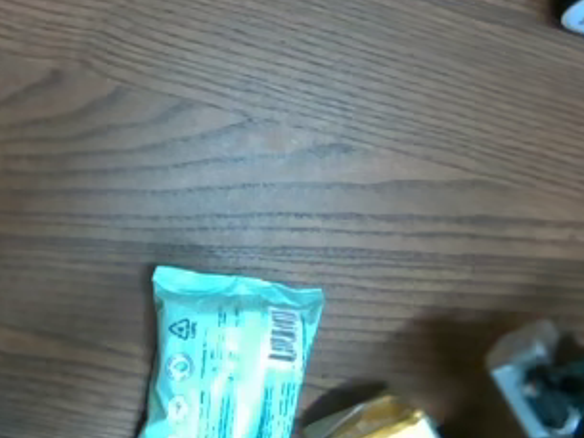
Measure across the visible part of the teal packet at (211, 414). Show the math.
Actual span ~ 6.7 cm
Opposite edges: (148, 404), (291, 427)
Span in the image = sqrt((291 - 148)**2 + (427 - 404)**2) = 145 px
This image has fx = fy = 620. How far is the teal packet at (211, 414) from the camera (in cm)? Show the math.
Distance = focal length * actual span / span in the image = 620 * 6.7 / 145 = 28.6 cm
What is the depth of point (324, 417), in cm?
32.0
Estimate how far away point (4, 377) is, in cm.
29.0
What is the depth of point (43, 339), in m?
0.292
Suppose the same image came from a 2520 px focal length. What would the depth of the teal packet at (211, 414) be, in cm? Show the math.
Distance = focal length * actual span / span in the image = 2520 * 6.7 / 145 = 116.4 cm
